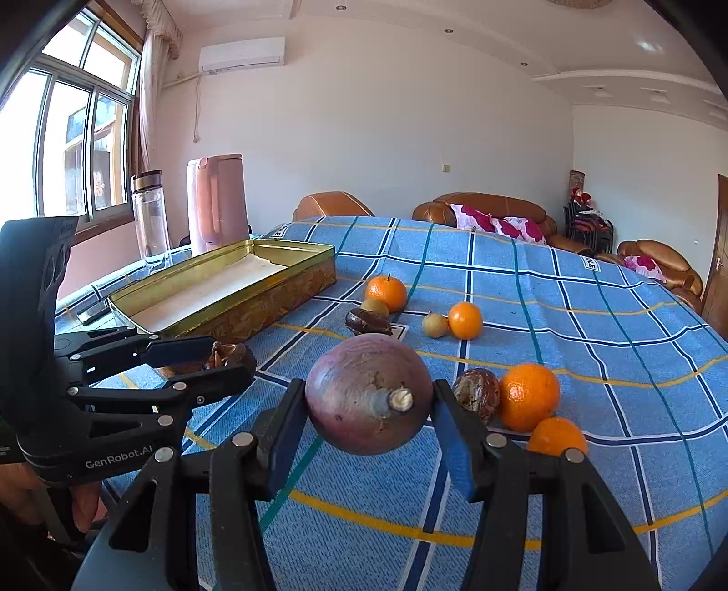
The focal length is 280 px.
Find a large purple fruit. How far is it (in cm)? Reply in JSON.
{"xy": [370, 388], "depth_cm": 9.1}
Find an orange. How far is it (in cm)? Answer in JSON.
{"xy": [529, 386], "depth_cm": 14.5}
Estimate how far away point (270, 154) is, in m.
2.108
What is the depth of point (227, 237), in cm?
49.4
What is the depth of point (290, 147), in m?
2.135
